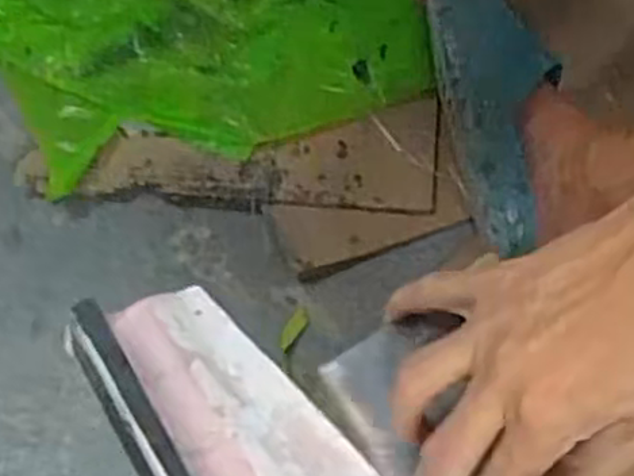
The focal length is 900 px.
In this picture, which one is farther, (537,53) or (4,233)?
(4,233)

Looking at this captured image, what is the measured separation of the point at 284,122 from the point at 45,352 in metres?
0.254

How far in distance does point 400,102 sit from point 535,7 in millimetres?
183

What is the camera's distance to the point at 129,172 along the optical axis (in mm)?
725

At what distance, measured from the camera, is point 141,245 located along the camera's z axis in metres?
0.707

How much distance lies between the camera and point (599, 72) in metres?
0.825

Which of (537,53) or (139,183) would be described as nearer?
(537,53)

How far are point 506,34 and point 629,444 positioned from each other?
396 millimetres

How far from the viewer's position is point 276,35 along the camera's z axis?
0.782 m

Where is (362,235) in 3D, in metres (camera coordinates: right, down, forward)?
(0.036, -0.001, 0.701)

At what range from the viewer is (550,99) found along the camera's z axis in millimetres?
637

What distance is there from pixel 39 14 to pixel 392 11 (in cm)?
30.2

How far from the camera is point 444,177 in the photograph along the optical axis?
0.718m

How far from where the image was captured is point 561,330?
0.322 meters

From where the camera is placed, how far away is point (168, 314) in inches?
16.48

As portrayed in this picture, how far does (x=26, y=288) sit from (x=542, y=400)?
0.484 meters

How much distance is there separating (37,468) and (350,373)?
31.3 cm

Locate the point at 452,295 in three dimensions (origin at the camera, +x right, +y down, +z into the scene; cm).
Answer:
(5.6, 2.4, 36.6)

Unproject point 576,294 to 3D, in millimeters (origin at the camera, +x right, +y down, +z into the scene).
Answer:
(96, 21, 327)

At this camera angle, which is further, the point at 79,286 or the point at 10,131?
the point at 10,131

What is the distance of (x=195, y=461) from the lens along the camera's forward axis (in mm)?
379
